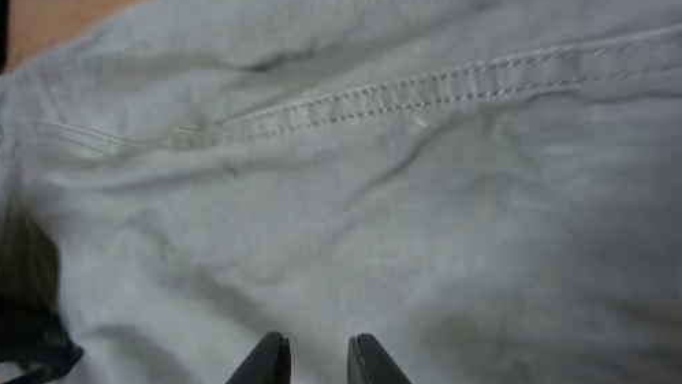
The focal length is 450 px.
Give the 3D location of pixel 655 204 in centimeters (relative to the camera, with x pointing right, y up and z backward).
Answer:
(9.2, -0.4, -13.4)

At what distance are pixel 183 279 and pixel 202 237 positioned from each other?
0.027 m

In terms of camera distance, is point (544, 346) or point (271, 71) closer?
point (544, 346)

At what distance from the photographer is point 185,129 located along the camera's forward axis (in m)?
0.240

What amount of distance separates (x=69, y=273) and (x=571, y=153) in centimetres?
30.5

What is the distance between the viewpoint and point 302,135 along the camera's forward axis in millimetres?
198

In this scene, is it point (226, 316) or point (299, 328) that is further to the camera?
point (226, 316)

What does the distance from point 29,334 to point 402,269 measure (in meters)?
0.244

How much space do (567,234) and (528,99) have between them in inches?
1.84

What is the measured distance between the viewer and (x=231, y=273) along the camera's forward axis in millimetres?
215

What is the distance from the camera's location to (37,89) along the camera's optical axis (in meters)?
0.321

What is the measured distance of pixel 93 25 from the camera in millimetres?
302

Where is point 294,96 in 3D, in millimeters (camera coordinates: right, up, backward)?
(-21, 44, -202)

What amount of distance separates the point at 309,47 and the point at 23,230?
278 mm

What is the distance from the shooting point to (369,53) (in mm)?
185

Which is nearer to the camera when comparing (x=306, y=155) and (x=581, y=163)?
(x=581, y=163)

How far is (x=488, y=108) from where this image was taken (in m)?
0.160

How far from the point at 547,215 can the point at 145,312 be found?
0.706 ft

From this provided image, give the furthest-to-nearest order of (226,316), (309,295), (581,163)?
(226,316), (309,295), (581,163)

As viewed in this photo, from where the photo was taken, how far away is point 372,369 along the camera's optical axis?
0.074 m

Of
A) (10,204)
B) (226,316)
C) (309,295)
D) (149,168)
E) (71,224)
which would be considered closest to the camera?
(309,295)

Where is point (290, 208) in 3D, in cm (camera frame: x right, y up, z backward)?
(-2.3, -0.7, -19.9)

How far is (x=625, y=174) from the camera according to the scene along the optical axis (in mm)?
138
